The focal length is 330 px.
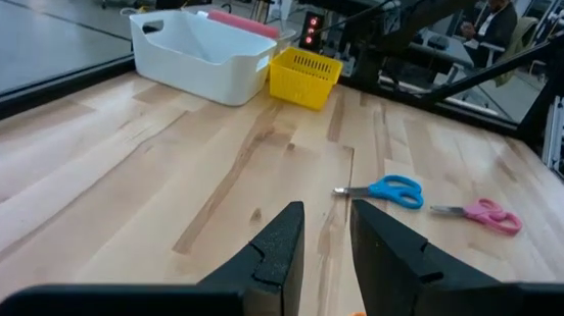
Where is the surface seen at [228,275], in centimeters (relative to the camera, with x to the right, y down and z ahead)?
(-1.0, 2.2, 6.2)

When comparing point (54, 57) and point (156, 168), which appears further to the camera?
point (54, 57)

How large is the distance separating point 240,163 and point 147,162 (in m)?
0.096

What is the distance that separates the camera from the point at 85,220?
265 mm

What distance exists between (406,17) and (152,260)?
0.558m

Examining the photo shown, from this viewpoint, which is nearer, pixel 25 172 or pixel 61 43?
pixel 25 172

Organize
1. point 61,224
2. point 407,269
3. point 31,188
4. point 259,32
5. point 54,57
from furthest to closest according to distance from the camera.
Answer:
point 54,57 → point 259,32 → point 31,188 → point 61,224 → point 407,269

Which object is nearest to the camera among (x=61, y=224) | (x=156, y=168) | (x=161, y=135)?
(x=61, y=224)

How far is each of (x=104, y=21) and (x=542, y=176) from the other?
3.860 metres

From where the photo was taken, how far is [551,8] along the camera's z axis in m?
3.896

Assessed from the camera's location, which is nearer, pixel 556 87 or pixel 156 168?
pixel 156 168

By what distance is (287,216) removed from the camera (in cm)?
9.2

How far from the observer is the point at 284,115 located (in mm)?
511

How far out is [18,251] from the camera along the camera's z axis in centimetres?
23.2

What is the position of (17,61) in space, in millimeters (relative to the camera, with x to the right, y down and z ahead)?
(-1761, -645, 2268)

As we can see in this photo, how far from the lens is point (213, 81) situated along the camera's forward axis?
0.474 m

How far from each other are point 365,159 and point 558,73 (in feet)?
1.547

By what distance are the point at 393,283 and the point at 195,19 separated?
0.605 m

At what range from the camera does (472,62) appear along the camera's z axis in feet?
3.337

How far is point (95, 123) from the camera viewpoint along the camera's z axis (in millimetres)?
379

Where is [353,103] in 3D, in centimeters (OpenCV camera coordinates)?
(13.6, -10.4, 62.6)

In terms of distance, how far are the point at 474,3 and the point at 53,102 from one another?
1.920 feet

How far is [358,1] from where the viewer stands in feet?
3.504
